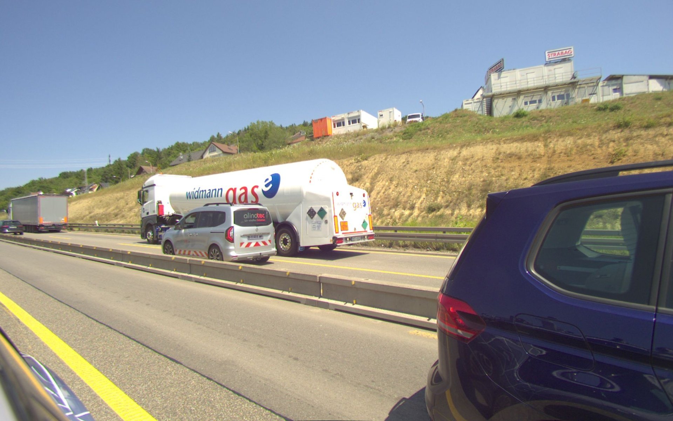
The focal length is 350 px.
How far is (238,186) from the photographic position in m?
14.2

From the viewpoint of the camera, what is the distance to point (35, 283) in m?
8.02

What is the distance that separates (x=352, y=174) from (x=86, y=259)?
10.0 meters

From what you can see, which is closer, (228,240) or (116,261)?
(228,240)

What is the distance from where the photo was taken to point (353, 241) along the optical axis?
10.8 m

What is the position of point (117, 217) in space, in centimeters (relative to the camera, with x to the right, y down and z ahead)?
(-2830, 108, 4622)

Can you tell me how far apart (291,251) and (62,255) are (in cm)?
1105

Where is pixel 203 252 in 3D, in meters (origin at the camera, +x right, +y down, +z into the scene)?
(-3.71, 1.23, 10.18)

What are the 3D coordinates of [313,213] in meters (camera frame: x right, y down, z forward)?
(-0.59, 0.14, 11.52)

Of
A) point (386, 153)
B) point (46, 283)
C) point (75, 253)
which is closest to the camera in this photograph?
point (46, 283)

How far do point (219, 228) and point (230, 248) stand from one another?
0.70m

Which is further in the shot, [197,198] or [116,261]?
[197,198]

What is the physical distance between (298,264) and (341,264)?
1288mm

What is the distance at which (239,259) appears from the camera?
30.1 ft

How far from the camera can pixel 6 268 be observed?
1080cm

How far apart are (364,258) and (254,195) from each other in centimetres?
493

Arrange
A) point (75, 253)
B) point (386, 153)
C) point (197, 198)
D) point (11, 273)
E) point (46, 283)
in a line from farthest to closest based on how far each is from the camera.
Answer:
point (386, 153)
point (197, 198)
point (75, 253)
point (11, 273)
point (46, 283)

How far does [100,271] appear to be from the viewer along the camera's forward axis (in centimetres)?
976

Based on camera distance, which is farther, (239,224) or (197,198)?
(197,198)

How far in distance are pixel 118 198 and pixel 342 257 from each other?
191 feet

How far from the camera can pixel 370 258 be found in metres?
11.4

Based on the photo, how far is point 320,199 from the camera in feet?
37.2

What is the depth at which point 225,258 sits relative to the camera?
9.52 metres
